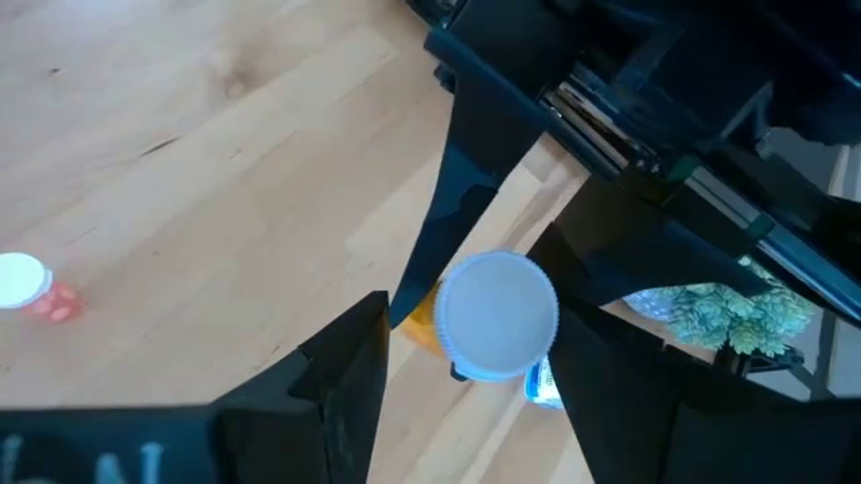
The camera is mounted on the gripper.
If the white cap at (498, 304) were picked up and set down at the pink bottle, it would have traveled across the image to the left.
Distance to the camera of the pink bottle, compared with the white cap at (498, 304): farther.
